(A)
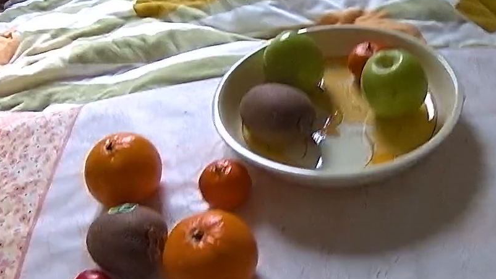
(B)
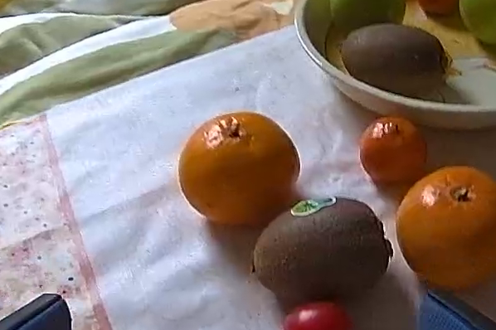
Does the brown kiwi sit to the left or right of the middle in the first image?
Left.
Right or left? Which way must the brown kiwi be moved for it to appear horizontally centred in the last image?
Left.
